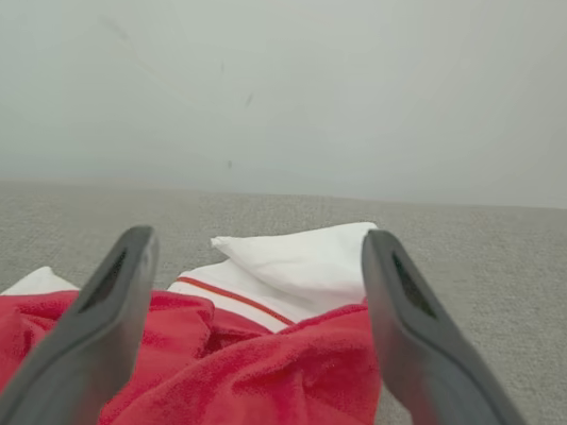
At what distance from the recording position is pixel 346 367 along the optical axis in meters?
0.184

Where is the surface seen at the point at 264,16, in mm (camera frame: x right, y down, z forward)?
(-22, -221, 580)

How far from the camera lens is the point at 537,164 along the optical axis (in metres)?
0.641

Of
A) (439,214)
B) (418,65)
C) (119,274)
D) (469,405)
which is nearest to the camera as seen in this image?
(469,405)

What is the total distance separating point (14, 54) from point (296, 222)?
1.544 ft

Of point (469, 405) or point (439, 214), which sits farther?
point (439, 214)

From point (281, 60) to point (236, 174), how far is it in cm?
16.3

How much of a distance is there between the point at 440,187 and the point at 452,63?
159 mm

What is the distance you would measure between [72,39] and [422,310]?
0.635m

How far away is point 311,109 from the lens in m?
0.631

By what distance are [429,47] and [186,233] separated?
37.9 centimetres

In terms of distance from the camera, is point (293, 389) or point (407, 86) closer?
point (293, 389)

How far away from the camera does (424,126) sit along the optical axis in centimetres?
63.0

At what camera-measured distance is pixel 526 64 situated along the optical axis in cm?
58.3

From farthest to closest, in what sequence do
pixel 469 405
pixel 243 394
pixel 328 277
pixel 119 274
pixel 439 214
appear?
1. pixel 439 214
2. pixel 328 277
3. pixel 243 394
4. pixel 119 274
5. pixel 469 405

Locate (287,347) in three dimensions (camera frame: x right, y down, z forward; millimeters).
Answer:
(1, 43, 164)

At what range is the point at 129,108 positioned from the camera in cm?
65.0

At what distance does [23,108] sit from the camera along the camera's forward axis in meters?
0.663

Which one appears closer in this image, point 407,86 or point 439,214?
point 439,214

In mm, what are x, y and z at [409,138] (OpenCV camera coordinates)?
(152, -91, 639)

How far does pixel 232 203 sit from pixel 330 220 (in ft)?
0.260

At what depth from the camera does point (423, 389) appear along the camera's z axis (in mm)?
77

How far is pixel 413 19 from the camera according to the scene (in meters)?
0.569
